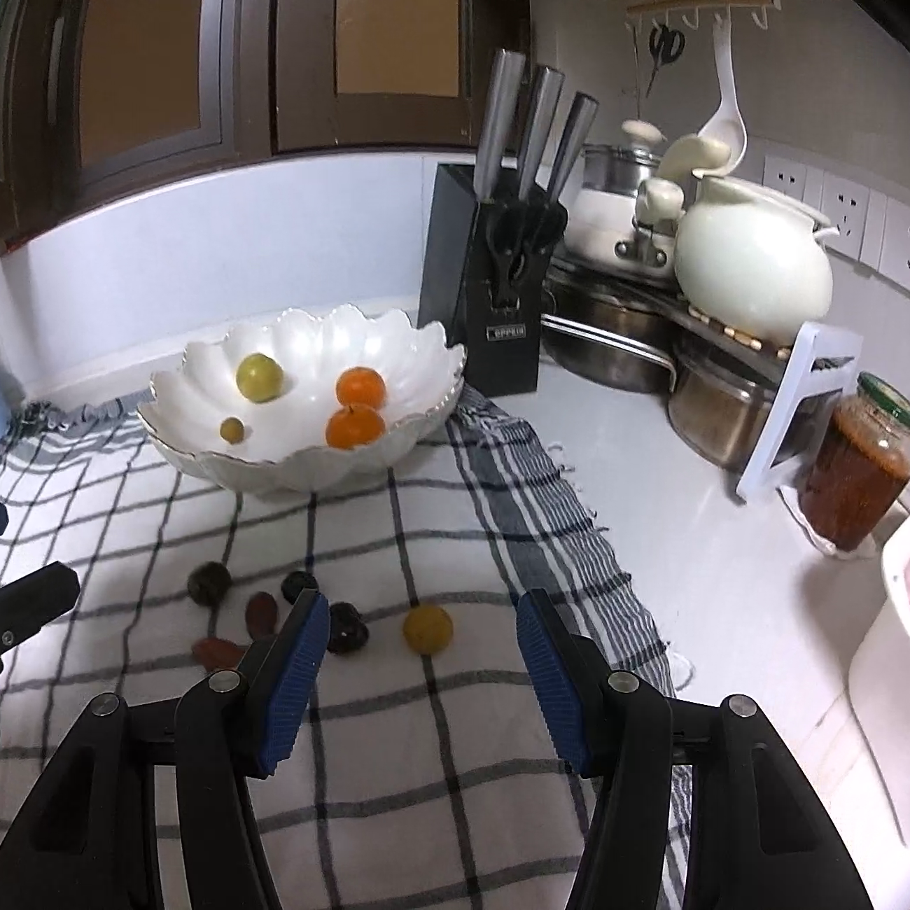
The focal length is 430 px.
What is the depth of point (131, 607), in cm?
23.0
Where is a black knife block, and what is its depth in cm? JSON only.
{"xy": [492, 314], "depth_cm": 38.0}
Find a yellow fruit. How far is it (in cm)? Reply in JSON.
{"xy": [430, 627], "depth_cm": 21.2}
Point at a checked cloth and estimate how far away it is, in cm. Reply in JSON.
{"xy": [422, 788], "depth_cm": 16.2}
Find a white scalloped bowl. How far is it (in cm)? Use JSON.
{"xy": [302, 409], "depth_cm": 39.8}
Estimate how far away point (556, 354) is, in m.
0.49
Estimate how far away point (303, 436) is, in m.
0.37
